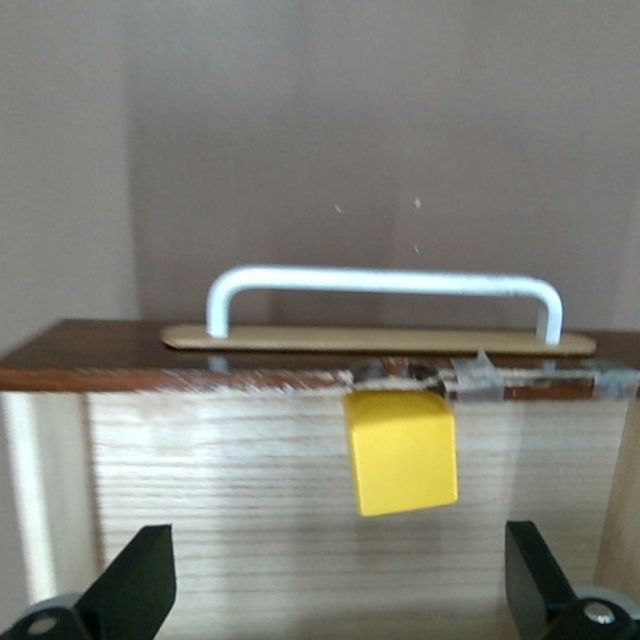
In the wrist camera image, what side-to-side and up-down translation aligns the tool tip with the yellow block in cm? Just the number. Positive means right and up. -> [2.2, 0.3]
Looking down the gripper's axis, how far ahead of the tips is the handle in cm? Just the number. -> 8.8
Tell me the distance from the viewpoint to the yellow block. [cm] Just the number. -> 25.2
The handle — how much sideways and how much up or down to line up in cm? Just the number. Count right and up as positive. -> [-4.8, 7.1]
